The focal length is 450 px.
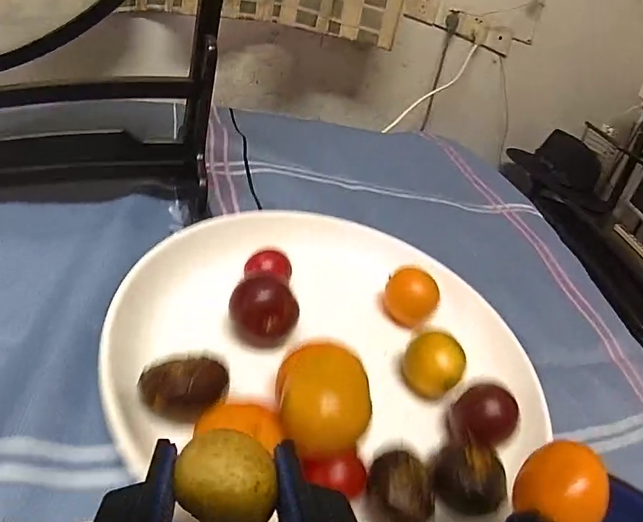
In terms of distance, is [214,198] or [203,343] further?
[214,198]

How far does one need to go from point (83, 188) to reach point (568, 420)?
0.433 meters

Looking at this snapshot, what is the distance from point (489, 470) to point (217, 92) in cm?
99.2

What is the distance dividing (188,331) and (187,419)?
68 millimetres

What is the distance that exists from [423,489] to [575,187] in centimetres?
114.2

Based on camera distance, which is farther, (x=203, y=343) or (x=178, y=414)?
(x=203, y=343)

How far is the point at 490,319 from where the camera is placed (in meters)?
0.298

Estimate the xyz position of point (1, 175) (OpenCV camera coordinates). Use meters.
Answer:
(-0.240, -0.079, 0.276)

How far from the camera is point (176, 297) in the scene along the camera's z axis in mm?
245

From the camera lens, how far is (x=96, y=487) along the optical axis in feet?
0.510

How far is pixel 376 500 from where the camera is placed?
0.541ft

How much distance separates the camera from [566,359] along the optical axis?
1.115 feet

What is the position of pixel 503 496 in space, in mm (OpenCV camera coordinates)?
(96, 108, 184)

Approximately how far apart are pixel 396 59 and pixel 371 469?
3.518 ft

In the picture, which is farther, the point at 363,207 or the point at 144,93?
the point at 363,207

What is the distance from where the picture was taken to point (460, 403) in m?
0.224

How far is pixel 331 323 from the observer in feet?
0.922

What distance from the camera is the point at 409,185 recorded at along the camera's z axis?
512mm

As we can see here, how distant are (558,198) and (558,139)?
166 mm

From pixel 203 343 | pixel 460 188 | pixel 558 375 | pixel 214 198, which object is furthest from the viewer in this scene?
pixel 460 188

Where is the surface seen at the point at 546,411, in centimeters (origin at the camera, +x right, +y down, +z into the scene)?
(14.3, 8.2, 23.7)

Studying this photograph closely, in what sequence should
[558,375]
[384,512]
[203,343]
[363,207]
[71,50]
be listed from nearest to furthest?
[384,512] < [203,343] < [558,375] < [363,207] < [71,50]

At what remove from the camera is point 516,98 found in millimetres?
1183
